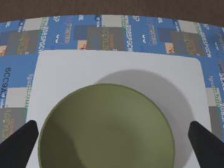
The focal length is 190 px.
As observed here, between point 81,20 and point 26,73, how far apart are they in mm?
144

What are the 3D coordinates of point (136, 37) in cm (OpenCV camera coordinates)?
(4.4, -8.4, 33.4)

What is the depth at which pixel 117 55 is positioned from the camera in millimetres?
314

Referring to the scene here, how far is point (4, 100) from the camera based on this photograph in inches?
10.68

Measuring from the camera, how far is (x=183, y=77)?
0.30 meters

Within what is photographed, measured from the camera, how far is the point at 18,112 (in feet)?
0.87

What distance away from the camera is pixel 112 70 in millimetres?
301

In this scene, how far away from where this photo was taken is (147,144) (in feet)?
0.80

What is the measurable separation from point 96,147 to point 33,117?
10.4 centimetres

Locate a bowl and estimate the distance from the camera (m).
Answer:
(106, 151), 0.242 m

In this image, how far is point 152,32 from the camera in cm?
34.2

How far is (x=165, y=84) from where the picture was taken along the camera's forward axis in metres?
0.29

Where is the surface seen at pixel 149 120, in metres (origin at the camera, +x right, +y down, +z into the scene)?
(0.051, 0.049, 0.249)
